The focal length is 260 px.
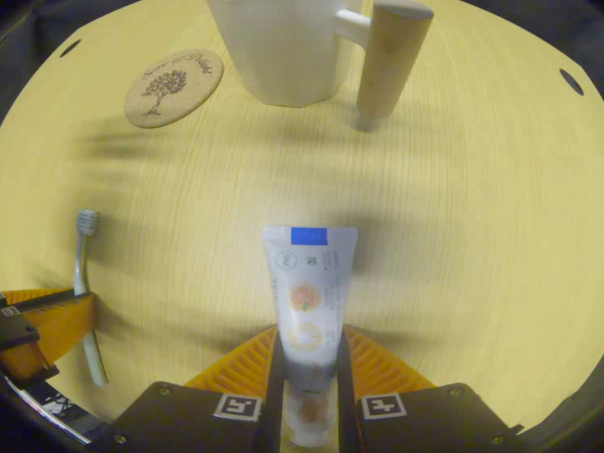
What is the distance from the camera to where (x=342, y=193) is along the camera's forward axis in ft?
0.45

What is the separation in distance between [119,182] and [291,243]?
0.454ft

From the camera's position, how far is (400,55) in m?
0.06

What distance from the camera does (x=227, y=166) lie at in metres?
0.14

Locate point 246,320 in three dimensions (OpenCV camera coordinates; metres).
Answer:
(-0.031, 0.059, 0.131)

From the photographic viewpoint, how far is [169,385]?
6.8 cm

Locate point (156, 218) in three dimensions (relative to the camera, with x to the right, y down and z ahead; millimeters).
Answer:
(-91, -6, 140)

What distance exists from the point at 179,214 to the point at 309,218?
77 mm

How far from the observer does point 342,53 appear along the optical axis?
0.338ft

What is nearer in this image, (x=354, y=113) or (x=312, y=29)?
(x=312, y=29)

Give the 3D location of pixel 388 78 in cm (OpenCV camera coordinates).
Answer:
(3.3, -6.5, 7.9)

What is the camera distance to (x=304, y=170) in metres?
0.14

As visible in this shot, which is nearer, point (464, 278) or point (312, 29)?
point (312, 29)

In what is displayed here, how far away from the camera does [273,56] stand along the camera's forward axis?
3.61 inches

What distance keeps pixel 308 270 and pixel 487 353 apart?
15.0 centimetres

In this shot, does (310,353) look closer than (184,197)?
Yes

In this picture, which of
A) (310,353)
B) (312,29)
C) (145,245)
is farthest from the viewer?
(145,245)

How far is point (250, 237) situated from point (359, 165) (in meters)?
0.07

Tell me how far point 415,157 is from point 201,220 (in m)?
0.13

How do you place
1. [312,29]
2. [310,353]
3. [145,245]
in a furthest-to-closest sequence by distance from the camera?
1. [145,245]
2. [310,353]
3. [312,29]

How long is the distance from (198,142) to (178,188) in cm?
3.5

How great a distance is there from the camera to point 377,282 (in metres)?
0.13

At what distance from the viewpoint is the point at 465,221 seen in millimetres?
132
